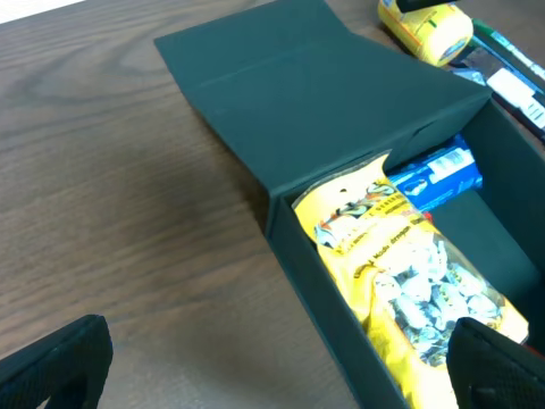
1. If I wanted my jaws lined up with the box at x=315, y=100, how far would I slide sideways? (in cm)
3.3 cm to the right or so.
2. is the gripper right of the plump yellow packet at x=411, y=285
no
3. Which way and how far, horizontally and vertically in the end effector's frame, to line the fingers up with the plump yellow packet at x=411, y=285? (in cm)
Go 8.5 cm to the right and 7.5 cm down.
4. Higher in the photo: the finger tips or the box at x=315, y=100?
The box at x=315, y=100 is higher in the photo.
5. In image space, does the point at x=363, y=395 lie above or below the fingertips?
The point at x=363, y=395 appears below the fingertips in the picture.
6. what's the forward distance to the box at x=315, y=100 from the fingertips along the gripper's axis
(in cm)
Roughly 25.1 cm.
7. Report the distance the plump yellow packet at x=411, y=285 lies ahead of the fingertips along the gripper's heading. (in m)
Approx. 0.115 m.
